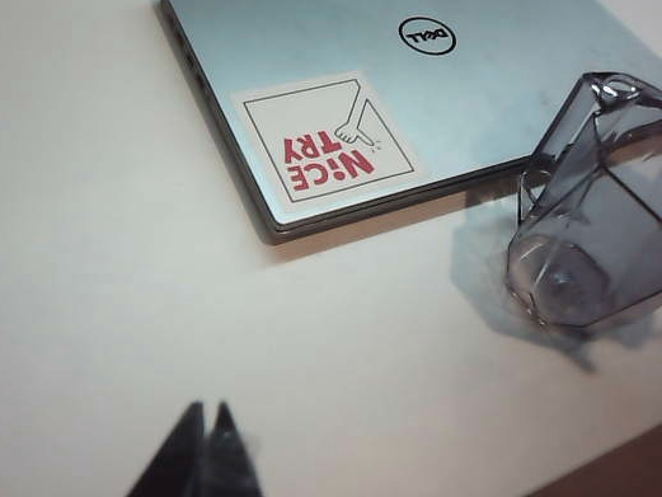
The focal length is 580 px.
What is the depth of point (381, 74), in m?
0.372
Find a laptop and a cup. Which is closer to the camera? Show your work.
Laptop: at (383, 40), depth ~ 39.4 cm
Cup: at (586, 217), depth ~ 25.5 cm
Comparison: 25.5 < 39.4
Closer: cup
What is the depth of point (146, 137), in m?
0.345
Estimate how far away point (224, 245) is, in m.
0.306
